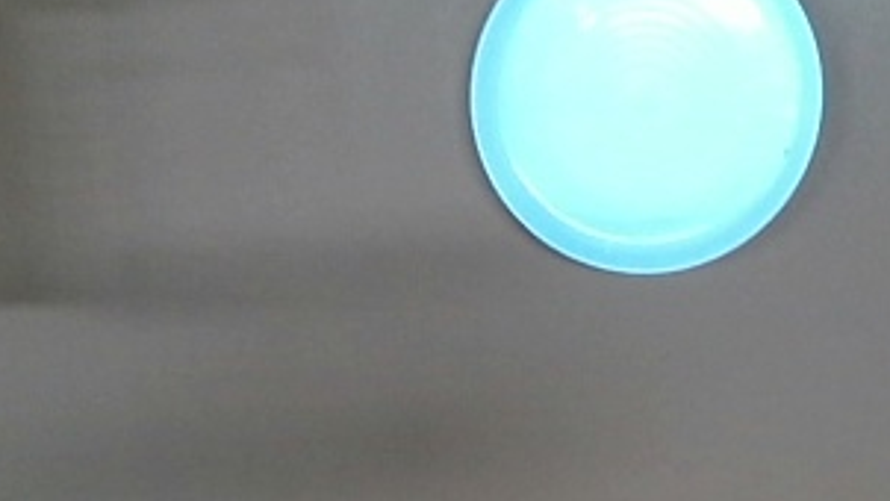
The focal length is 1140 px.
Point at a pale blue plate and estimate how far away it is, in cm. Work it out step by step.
Location: (643, 75)
Edge pixels: (472, 95), (820, 95)
Size in pixels = 820 - 472 = 348 px
Actual size: about 18.5 cm
Distance = focal length * actual size / size in pixels = 1140 * 18.5 / 348 = 60.6 cm
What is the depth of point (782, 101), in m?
0.615
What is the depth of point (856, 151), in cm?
62.3
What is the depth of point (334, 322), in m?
0.647
